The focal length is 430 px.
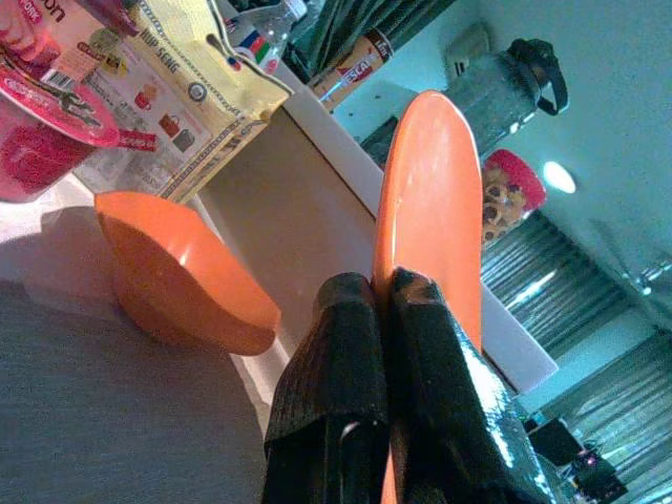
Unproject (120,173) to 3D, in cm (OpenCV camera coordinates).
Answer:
(-21.9, -7.4, 42.4)

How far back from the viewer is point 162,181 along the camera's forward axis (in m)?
0.429

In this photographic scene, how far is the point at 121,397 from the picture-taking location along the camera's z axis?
0.912 ft

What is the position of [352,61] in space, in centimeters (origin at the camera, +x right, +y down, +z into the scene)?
(1.6, -24.8, 56.7)

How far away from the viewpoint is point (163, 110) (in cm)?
40.1

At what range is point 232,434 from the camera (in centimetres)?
34.8

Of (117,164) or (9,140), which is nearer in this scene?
(9,140)

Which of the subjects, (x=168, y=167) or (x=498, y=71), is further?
(x=498, y=71)

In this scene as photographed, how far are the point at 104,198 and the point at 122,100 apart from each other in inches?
4.94

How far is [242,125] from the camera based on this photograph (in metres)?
0.415

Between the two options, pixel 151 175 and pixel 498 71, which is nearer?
pixel 151 175

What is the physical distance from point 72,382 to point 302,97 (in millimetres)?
383

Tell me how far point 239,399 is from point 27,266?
202 mm

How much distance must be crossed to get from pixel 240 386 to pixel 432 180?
30.9cm

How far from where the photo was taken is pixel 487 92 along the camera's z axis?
2.049ft

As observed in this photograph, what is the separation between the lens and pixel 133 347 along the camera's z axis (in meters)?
0.322

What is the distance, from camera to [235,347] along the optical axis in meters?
0.363

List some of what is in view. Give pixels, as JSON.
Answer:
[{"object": "orange bowl", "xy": [179, 277]}]
